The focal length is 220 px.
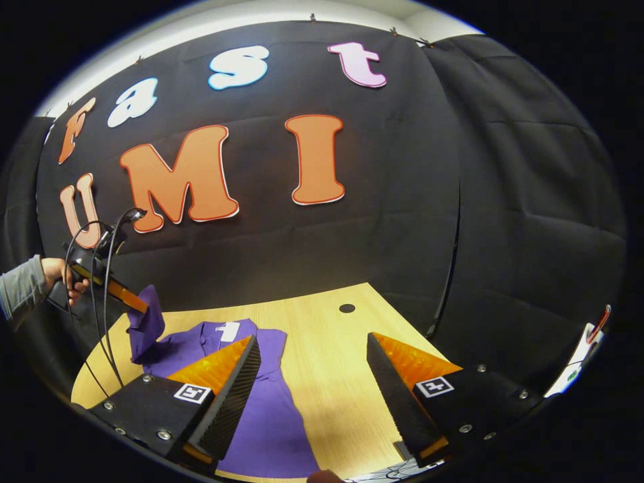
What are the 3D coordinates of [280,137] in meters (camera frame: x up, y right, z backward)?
(0.311, -0.103, -0.501)

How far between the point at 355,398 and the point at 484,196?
0.810 metres

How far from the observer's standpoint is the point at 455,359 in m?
0.846

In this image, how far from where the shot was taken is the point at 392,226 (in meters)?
0.734

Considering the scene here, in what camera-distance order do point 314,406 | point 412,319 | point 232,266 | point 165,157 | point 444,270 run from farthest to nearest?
1. point 412,319
2. point 444,270
3. point 232,266
4. point 165,157
5. point 314,406

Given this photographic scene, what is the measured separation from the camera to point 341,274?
2.599 feet

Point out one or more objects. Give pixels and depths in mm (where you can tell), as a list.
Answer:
- grey sleeve (19, 290)
- bench (331, 376): 404 mm
- purple garment (263, 416)

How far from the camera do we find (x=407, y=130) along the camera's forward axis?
577 millimetres

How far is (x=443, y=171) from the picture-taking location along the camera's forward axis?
66.2 centimetres

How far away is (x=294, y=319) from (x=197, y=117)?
74.5cm

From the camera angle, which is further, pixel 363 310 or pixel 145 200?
pixel 363 310

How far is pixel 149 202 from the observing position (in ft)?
1.507

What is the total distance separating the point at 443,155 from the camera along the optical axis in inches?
24.96

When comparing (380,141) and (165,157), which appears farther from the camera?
(380,141)

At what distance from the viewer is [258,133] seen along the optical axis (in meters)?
0.479

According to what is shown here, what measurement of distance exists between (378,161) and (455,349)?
1.097 meters

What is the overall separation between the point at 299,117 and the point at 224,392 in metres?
0.617

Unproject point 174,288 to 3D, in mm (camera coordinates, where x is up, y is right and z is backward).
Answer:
(-186, -521, -621)
